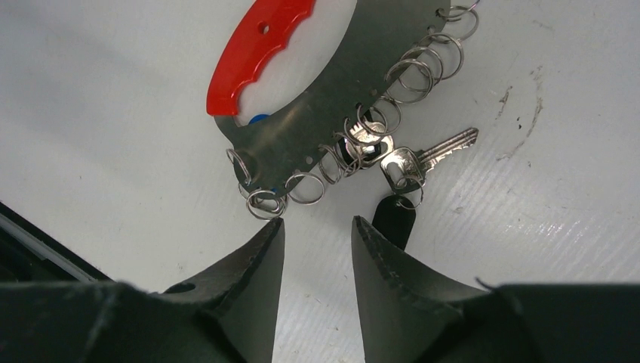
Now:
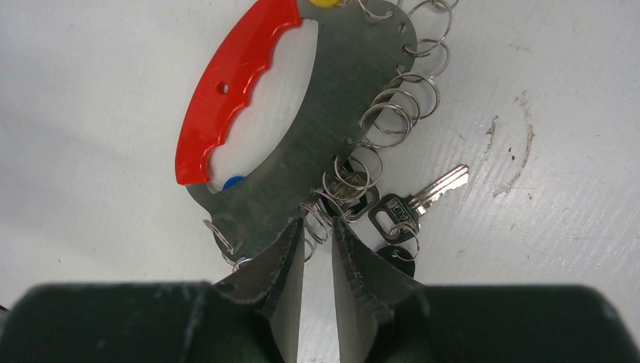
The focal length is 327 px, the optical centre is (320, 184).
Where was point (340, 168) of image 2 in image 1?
[362, 116]
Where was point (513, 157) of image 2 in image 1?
[520, 126]
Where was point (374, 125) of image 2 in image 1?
[398, 81]
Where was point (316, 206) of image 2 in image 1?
[334, 150]
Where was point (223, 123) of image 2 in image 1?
[259, 61]
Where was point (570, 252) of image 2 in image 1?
[557, 219]
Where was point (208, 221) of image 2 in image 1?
[231, 150]
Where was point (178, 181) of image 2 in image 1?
[207, 111]
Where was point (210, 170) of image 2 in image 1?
[239, 105]
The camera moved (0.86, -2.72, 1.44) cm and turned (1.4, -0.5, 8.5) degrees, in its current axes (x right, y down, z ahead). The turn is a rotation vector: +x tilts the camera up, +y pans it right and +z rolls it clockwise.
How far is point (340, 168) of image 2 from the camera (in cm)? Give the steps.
In image 1: (362, 116)
Lens distortion: small
Corrected for the turn = (362, 116) rotated by (-1.4, 0.5, -8.5) degrees = (355, 119)
Shift in y = 119 - 168 = -49 px
Pixels from centre = 119 - 184 = -65 px
Depth = (focal length * move down - pixels from centre * move ahead) / shift = (327 * (-2.72) - (-65) * 1.44) / (-49) = (-889.44 - (-93.6)) / (-49) = -795.84 / (-49) = 16.2 cm
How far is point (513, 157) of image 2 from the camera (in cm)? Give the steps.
In image 1: (520, 126)
Lens distortion: small
Corrected for the turn = (520, 126) rotated by (-1.4, 0.5, -8.5) degrees = (513, 105)
Shift in y = 105 - 157 = -52 px
Pixels from centre = 105 - 184 = -79 px
Depth = (focal length * move down - pixels from centre * move ahead) / shift = (327 * (-2.72) - (-79) * 1.44) / (-52) = (-889.44 - (-113.76)) / (-52) = -775.68 / (-52) = 14.9 cm
